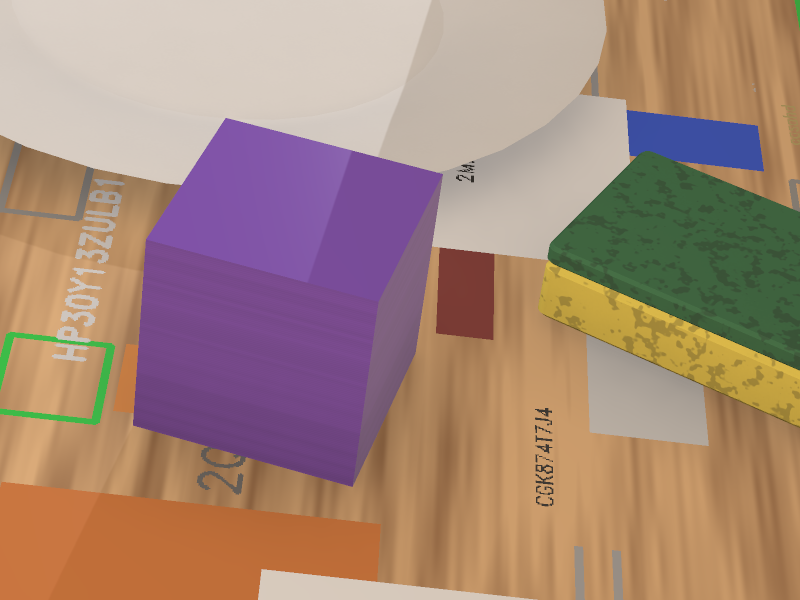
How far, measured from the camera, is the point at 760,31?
2.861 ft

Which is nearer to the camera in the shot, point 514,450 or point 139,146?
point 514,450

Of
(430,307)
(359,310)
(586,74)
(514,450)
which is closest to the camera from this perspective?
(359,310)

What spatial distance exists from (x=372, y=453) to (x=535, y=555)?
54 mm

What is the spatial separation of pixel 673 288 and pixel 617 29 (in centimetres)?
18.1

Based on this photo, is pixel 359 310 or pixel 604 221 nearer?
pixel 359 310

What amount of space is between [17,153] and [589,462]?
0.670ft

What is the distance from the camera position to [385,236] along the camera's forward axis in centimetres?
64.6

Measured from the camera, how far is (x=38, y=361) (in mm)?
686

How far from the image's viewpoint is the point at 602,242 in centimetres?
71.8

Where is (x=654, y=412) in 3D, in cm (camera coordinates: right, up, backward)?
(7.0, -3.1, -70.0)

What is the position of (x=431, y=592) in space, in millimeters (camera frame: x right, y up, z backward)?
(8, -73, -633)

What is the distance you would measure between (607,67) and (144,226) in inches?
7.21

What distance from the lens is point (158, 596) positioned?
62.0cm

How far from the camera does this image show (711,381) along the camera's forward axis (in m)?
0.707

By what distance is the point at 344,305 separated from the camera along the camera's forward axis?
2.060 ft

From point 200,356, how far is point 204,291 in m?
0.021

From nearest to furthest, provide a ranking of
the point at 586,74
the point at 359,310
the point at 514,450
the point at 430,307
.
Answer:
the point at 359,310, the point at 514,450, the point at 430,307, the point at 586,74

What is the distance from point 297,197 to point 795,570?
0.160 m

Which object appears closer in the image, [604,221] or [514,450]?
[514,450]

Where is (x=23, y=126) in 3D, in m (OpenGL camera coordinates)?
(-0.111, 0.051, -0.751)

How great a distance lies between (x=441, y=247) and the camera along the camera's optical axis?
750 millimetres

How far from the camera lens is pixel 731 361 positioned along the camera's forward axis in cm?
70.0
